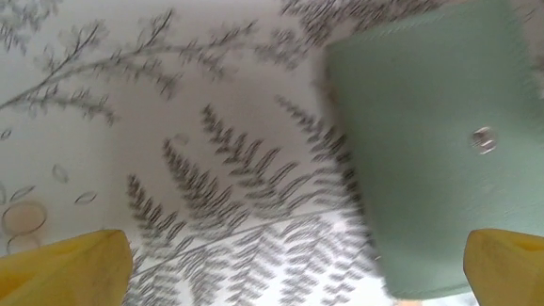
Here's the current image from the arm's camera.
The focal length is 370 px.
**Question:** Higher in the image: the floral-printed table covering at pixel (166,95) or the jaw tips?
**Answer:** The floral-printed table covering at pixel (166,95)

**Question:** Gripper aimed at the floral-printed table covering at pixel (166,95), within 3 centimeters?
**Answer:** No

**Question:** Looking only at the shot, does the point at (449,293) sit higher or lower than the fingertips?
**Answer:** Lower

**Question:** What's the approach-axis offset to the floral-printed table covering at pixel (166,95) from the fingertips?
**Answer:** Around 0.060 meters

